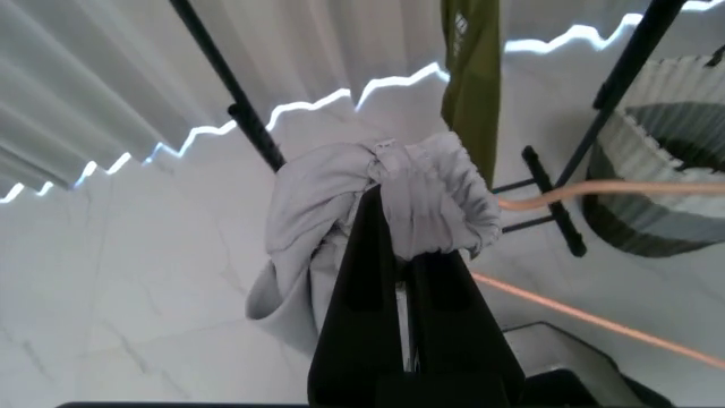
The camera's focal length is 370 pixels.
- Is the distance from the camera to pixel column 718, row 346 smaller than the distance from the camera to pixel column 44, row 315? Reply YES or NO.
= YES
- camera to pixel column 233, row 143 distance pls
In feet, please. Round it.
= 5
- How far does pixel column 514, row 69 lie from the point of view of this shot in feet? Round it.
= 5
